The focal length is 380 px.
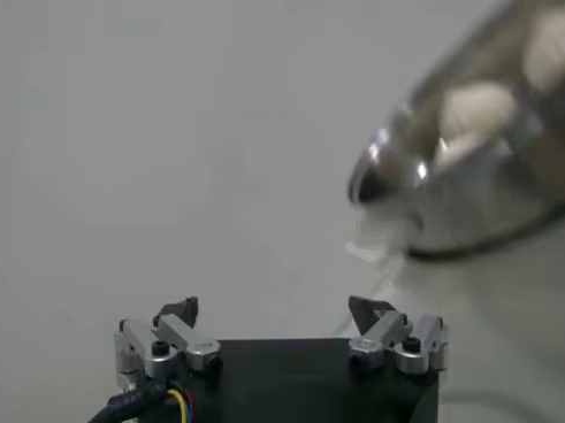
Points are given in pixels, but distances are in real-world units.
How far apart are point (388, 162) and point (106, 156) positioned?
43.4 cm

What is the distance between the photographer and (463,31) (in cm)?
68.2

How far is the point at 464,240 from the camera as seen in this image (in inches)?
11.38

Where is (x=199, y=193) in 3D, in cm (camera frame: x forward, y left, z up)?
(62.7, 14.0, 3.0)

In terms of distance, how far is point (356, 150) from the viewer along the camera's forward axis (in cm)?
67.1

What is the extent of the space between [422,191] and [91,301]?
560mm

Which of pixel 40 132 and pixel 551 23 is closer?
pixel 551 23

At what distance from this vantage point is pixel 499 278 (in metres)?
0.303

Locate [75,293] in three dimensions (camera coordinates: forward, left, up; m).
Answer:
(0.600, 0.345, -0.137)

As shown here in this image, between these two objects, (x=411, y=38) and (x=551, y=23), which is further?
(x=411, y=38)

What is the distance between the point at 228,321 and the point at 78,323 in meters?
0.251

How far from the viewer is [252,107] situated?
633 millimetres

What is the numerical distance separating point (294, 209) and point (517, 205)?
0.429m

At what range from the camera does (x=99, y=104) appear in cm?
58.6

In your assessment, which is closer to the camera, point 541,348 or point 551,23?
point 541,348

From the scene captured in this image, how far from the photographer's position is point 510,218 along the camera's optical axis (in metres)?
0.258

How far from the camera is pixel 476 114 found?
0.400 metres

